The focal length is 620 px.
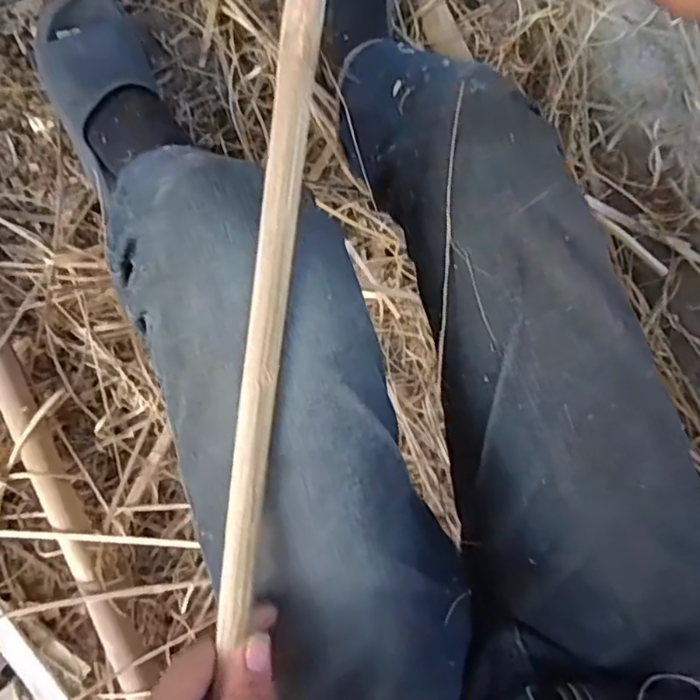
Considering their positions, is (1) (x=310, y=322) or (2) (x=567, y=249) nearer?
(1) (x=310, y=322)

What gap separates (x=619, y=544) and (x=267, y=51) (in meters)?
0.686

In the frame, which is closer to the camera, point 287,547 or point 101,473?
point 287,547

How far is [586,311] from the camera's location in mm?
343

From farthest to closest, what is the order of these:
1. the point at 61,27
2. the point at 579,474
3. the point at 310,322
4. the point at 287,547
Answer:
the point at 61,27 → the point at 579,474 → the point at 287,547 → the point at 310,322

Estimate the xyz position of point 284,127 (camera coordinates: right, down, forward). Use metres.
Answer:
(-0.028, -0.094, 0.258)

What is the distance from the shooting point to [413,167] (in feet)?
1.186

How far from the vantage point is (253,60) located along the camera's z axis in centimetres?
79.1

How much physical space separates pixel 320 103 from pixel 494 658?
640 mm

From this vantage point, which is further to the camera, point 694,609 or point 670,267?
point 670,267

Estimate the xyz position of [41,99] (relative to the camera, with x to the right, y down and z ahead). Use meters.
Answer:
(-0.384, -0.313, 0.759)

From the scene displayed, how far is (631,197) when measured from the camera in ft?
2.485

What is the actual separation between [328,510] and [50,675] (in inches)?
22.38

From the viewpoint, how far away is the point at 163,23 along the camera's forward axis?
782 mm

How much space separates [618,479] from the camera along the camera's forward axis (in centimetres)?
36.5

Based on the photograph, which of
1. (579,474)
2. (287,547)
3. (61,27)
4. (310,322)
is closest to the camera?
(310,322)

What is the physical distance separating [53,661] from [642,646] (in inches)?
25.20

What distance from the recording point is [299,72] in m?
0.255

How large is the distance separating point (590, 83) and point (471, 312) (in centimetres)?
56.9

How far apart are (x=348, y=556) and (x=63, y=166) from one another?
2.125ft

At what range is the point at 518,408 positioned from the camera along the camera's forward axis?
0.367m

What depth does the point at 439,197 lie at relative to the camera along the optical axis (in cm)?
34.1

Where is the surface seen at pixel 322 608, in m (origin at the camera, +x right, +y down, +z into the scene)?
(-0.014, 0.132, 0.326)
